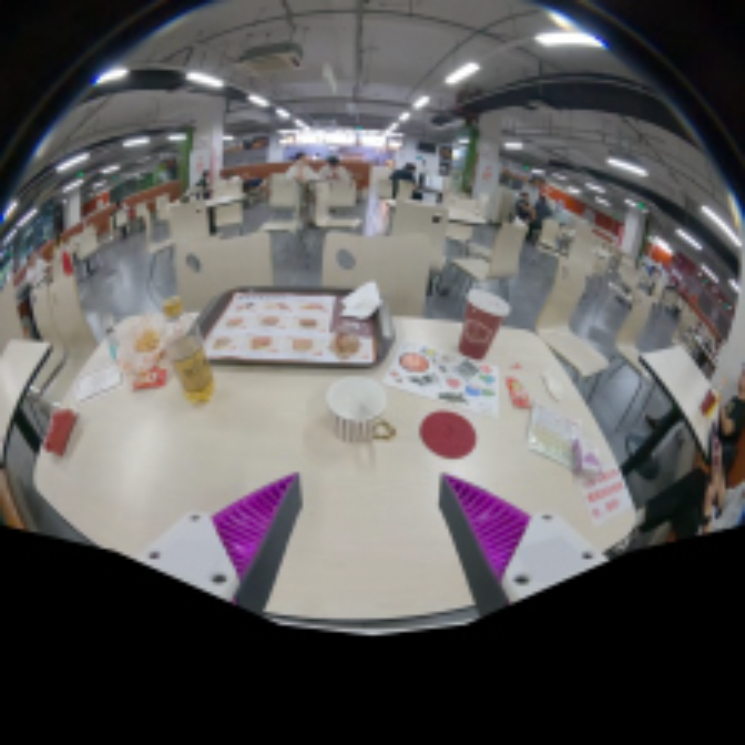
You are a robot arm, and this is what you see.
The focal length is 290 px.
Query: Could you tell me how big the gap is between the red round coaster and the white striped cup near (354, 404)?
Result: 4.1 cm
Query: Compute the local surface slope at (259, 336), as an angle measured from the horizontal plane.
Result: 1°
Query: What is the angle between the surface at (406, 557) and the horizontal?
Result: 0°
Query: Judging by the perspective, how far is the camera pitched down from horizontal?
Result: 41°
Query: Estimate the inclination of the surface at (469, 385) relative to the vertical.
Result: 88°
